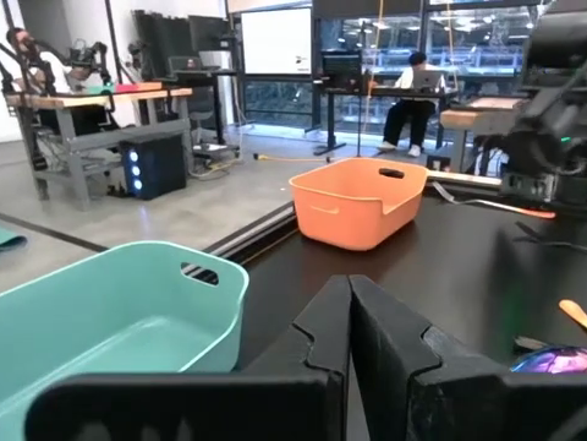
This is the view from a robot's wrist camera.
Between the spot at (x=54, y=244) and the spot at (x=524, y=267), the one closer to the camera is the spot at (x=524, y=267).
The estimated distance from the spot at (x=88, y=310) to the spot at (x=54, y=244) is 2.58 m.
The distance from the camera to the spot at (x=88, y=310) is 0.34 m.
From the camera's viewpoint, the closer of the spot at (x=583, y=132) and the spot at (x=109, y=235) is the spot at (x=583, y=132).
